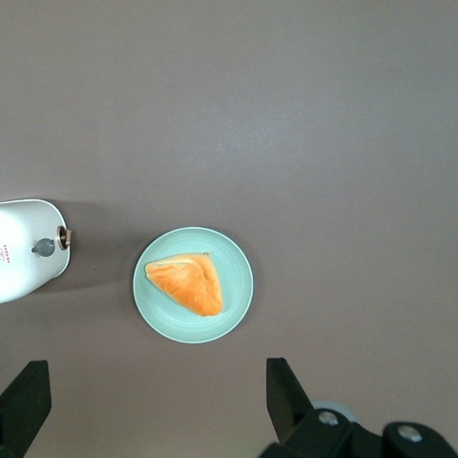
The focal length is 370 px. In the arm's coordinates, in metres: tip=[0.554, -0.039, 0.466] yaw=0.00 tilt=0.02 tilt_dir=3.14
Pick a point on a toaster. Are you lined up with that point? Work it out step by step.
Toaster: pixel (22, 253)
Where the gripper would land: (187, 225)
Error right in the picture ≈ -0.208 m
Error up in the picture ≈ -0.014 m
Picture right, in the arm's axes = (cos(yaw), sin(yaw)) = (cos(0.00), sin(0.00)) = (1.000, 0.000)
Picture up, in the arm's axes = (-sin(yaw), cos(yaw)) = (0.000, 1.000)
Move = error right × picture right + error up × picture up = -0.208 × (1.000, 0.000) + (-0.014) × (0.000, 1.000) = (-0.208, -0.014) m
New position = tip + move = (0.554, -0.039) + (-0.208, -0.014) = (0.346, -0.053) m
Length of the move = √((-0.208)² + (-0.014)²) = 0.208 m
Lined up (within 0.02 m)? 0.208 ≥ 0.02, so no
